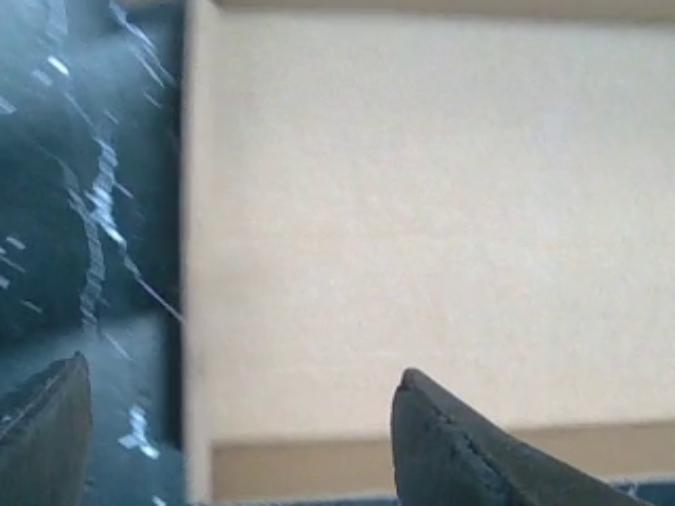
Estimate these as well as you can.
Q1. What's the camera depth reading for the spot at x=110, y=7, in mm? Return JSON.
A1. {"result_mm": 212}

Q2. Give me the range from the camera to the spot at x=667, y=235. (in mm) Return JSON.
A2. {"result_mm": 273}

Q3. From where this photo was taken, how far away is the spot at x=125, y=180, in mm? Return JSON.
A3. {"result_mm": 222}

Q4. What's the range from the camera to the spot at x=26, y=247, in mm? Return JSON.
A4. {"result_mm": 216}

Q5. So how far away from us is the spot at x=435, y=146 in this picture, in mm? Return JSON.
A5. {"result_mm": 247}

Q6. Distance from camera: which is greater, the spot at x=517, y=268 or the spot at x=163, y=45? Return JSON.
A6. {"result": "spot at x=517, y=268"}

